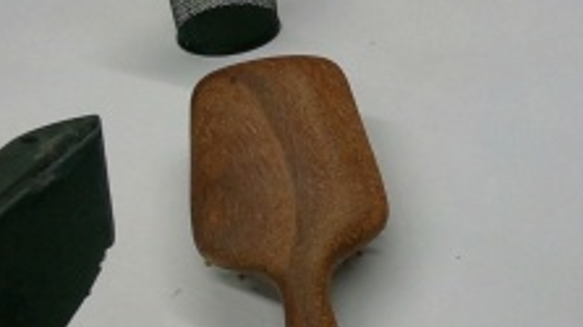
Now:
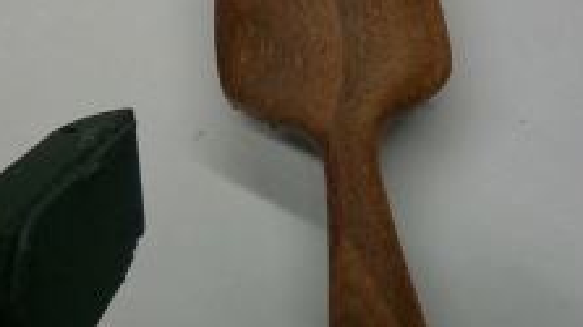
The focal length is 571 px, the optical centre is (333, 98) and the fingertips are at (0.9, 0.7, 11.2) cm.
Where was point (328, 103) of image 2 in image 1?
[284, 248]
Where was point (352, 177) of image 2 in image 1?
[306, 309]
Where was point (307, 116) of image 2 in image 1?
[266, 261]
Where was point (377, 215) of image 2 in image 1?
out of view
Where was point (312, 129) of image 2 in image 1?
[271, 272]
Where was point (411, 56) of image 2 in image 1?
[352, 205]
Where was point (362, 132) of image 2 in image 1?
[313, 270]
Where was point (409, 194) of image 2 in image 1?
out of view
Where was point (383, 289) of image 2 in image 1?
out of view
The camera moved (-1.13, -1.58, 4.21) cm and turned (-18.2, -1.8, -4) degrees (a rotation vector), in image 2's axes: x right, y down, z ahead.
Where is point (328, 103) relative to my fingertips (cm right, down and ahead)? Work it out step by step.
In image 1: (284, 248)
Lens distortion: small
Corrected for the turn = (284, 248) rotated by (18.2, 1.8, 4) degrees = (300, 60)
Disparity in y = 60 - 103 = -43 px
Pixels from centre = 60 - 98 = -38 px
Depth = (focal length * move down - pixels from centre * move ahead) / disparity = (571 * (-1.58) - (-38) * 4.21) / (-43) = (-902.18 - (-159.98)) / (-43) = -742.2 / (-43) = 17.3 cm
Right of the camera = (x - centre x) * depth / focal length = (328 - 333) * 17.3 / 571 = -0.2 cm
Down from the camera = (y - centre y) * depth / focal length = (103 - 98) * 17.3 / 571 = 0.2 cm
From the fingertips = (right, down, depth) - fingertips = (-0.2, 0.2, 17.3) - (0.9, 0.7, 11.2) = (-1.1, -0.5, 6.1) cm
Between the fingers? no
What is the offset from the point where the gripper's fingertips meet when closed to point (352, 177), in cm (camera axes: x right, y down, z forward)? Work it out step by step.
In image 1: (306, 309)
Lens distortion: small
Corrected for the turn = (306, 309) rotated by (18.2, 1.8, 4) degrees = (318, 117)
Disparity in y = 117 - 177 = -60 px
Pixels from centre = 117 - 98 = 19 px
Depth = (focal length * move down - pixels from centre * move ahead) / disparity = (571 * (-1.58) - 19 * 4.21) / (-60) = (-902.18 - 79.99) / (-60) = -982.17 / (-60) = 16.4 cm
Right of the camera = (x - centre x) * depth / focal length = (352 - 333) * 16.4 / 571 = 0.5 cm
Down from the camera = (y - centre y) * depth / focal length = (177 - 98) * 16.4 / 571 = 2.3 cm
From the fingertips = (right, down, depth) - fingertips = (0.5, 2.3, 16.4) - (0.9, 0.7, 11.2) = (-0.4, 1.6, 5.2) cm
Between the fingers? no
